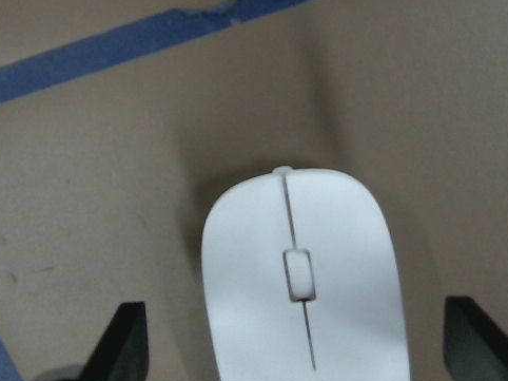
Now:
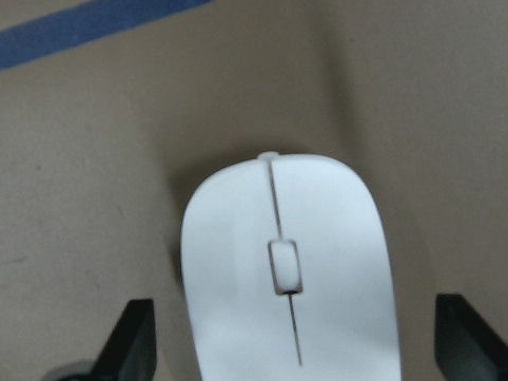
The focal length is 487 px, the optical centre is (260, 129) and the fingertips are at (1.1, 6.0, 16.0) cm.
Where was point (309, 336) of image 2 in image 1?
[323, 340]
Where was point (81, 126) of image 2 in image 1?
[108, 143]
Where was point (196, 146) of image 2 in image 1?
[215, 160]
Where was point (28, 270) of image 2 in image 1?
[57, 278]
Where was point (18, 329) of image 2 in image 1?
[45, 336]
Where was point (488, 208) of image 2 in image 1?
[492, 219]
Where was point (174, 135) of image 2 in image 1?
[194, 150]
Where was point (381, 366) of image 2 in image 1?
[391, 368]
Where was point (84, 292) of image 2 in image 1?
[109, 300]
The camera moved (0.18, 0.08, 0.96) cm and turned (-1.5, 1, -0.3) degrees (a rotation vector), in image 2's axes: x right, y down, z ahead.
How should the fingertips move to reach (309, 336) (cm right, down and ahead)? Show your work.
Match in image 1: (323, 340)
Lens distortion: small
Without the rotation = (323, 340) rotated by (1.5, -1, 0.3) degrees = (313, 325)
Shift in y = 325 - 336 = -11 px
Pixels from centre = 325 - 129 = 196 px
Depth = (focal length * move down - pixels from centre * move ahead) / shift = (487 * 0.08 - 196 * 0.96) / (-11) = (38.96 - 188.16) / (-11) = -149.2 / (-11) = 13.6 cm
Right of the camera = (x - centre x) * depth / focal length = (309 - 260) * 13.6 / 487 = 1.4 cm
Down from the camera = (y - centre y) * depth / focal length = (336 - 129) * 13.6 / 487 = 5.8 cm
From the fingertips = (right, down, depth) - fingertips = (1.4, 5.8, 13.6) - (1.1, 6.0, 16.0) = (0.3, -0.2, -2.4) cm
Between the fingers? yes
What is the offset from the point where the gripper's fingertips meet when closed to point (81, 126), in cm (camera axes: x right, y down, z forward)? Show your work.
Match in image 1: (108, 143)
Lens distortion: small
Without the rotation = (108, 143) rotated by (1.5, -1, 0.3) degrees = (99, 129)
Shift in x = 99 - 81 = 18 px
Pixels from centre = 99 - 260 = -161 px
Depth = (focal length * move right - pixels from centre * move ahead) / shift = (487 * 0.18 - (-161) * 0.96) / 18 = (87.66 - (-154.56)) / 18 = 242.22 / 18 = 13.5 cm
Right of the camera = (x - centre x) * depth / focal length = (81 - 260) * 13.5 / 487 = -5.0 cm
Down from the camera = (y - centre y) * depth / focal length = (126 - 129) * 13.5 / 487 = -0.1 cm
From the fingertips = (right, down, depth) - fingertips = (-5.0, -0.1, 13.5) - (1.1, 6.0, 16.0) = (-6.1, -6.1, -2.5) cm
Between the fingers? no
